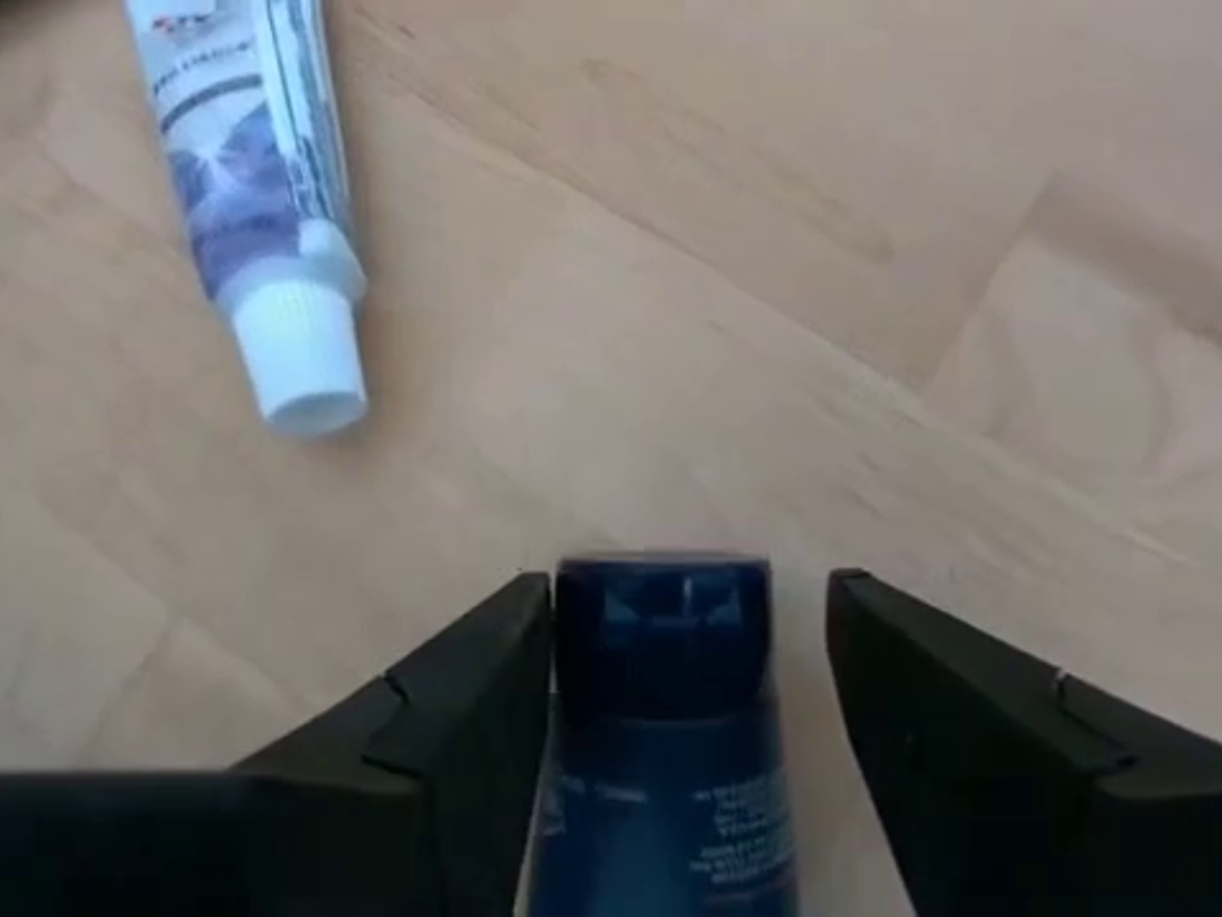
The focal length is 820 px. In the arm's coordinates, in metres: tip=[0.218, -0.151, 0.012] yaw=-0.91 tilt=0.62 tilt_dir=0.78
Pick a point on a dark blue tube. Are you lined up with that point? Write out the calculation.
Dark blue tube: at (663, 701)
Going straight down, the gripper lands at: (686, 602)
Error right in the image ~ -0.003 m
Error up in the image ~ -0.013 m
Image right, in the arm's axes = (cos(yaw), sin(yaw)) = (cos(-0.91), sin(-0.91)) = (0.614, -0.790)
Image up, in the arm's axes = (-sin(yaw), cos(yaw)) = (0.790, 0.614)
Move = error right * image right + error up * image up = -0.003 * (0.614, -0.790) + (-0.013) * (0.790, 0.614) = (-0.012, -0.006) m
Target = tip + move = (0.218, -0.151) + (-0.012, -0.006) = (0.206, -0.157) m
Distance to move = sqrt((-0.012)**2 + (-0.006)**2) = 0.013 m
Lined up (within 0.02 m)? 0.013 < 0.02, so yes
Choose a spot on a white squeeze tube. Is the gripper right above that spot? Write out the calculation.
White squeeze tube: at (260, 177)
Going straight down, the gripper lands at: (686, 602)
Error right in the image ~ -0.062 m
Error up in the image ~ 0.063 m
Image right, in the arm's axes = (cos(yaw), sin(yaw)) = (cos(-0.91), sin(-0.91)) = (0.614, -0.790)
Image up, in the arm's axes = (-sin(yaw), cos(yaw)) = (0.790, 0.614)
Move = error right * image right + error up * image up = -0.062 * (0.614, -0.790) + 0.063 * (0.790, 0.614) = (0.012, 0.088) m
Target = tip + move = (0.218, -0.151) + (0.012, 0.088) = (0.230, -0.063) m
Distance to move = sqrt(0.012**2 + 0.088**2) = 0.089 m
Lined up (within 0.02 m)? 0.089 >= 0.02, so no
